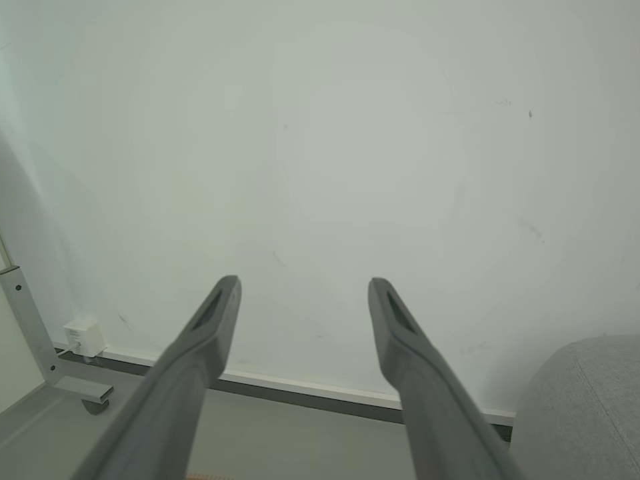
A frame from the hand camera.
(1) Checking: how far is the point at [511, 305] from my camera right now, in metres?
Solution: Approximately 0.540 m.
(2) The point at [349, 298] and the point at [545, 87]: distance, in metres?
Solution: ~0.435 m
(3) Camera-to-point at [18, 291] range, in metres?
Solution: 0.679 m or so.
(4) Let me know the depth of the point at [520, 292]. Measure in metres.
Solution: 0.530 m from the camera.
